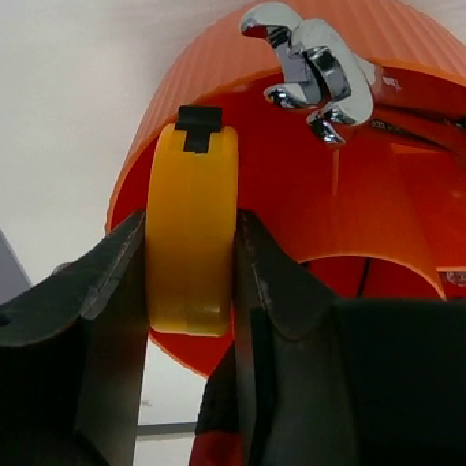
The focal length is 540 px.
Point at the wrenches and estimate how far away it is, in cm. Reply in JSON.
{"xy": [316, 77], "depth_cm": 10.8}
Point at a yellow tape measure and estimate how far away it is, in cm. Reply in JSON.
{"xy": [190, 185], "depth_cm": 12.7}
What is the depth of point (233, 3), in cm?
22.4
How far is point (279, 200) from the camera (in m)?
0.16
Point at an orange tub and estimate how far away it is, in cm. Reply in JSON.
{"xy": [420, 56], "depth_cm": 13.9}
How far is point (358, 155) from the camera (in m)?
0.17
